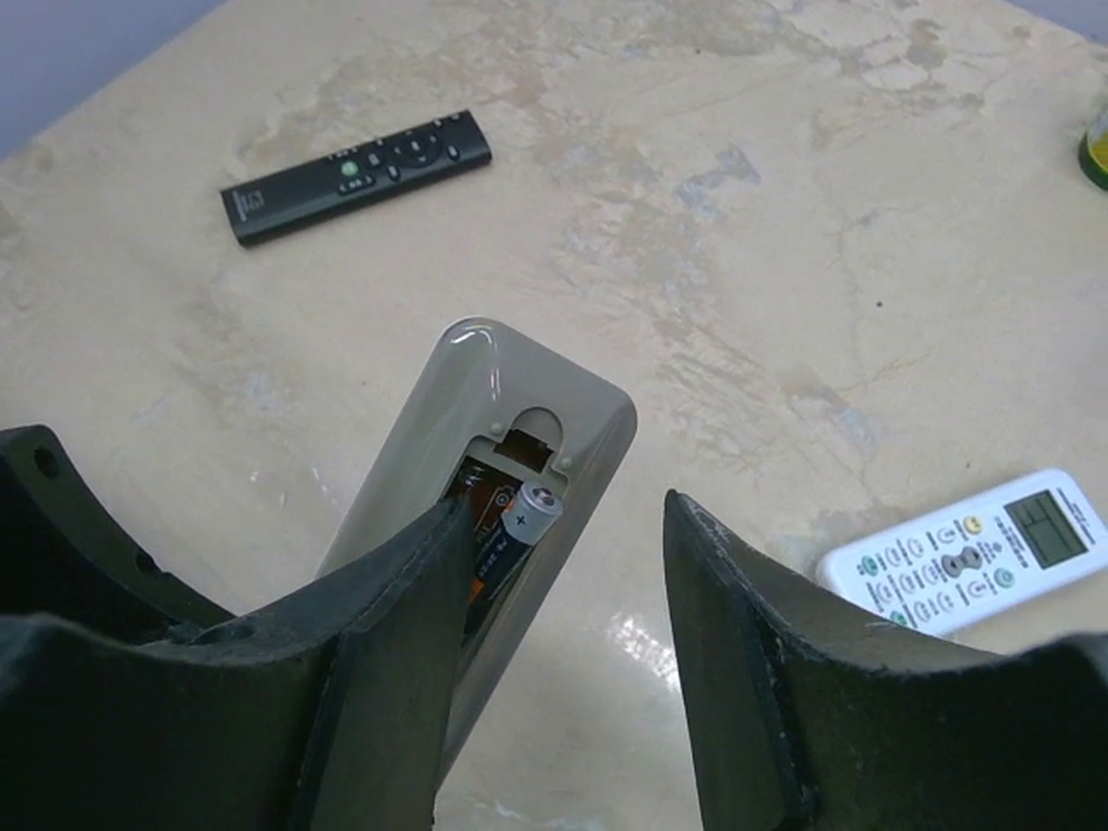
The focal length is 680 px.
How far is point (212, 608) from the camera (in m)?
0.17
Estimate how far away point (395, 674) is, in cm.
8.8
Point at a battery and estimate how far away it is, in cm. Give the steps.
Pixel: (532, 511)
Edge pixels: (471, 592), (548, 490)
Apparent size = sqrt((548 - 471)^2 + (592 - 490)^2) = 128 px
Real size ≈ 2.8 cm
Depth = focal length * real size / apparent size = 680 * 2.8 / 128 = 14.9 cm
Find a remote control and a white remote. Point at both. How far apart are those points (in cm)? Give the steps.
Remote control: at (348, 180), depth ≈ 38.0 cm
White remote: at (940, 572), depth ≈ 29.4 cm
Offset across the image ≈ 34.9 cm
Depth offset = 38.0 - 29.4 = 8.6 cm
Total distance = sqrt(offset across the image^2 + depth offset^2) = sqrt(34.9^2 + 8.6^2) = 35.9 cm
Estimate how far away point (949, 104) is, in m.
0.43
